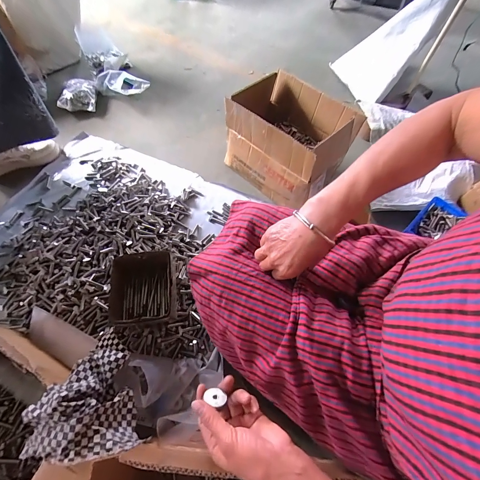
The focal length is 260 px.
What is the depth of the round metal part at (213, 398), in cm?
32.7
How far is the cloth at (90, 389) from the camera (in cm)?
47.7
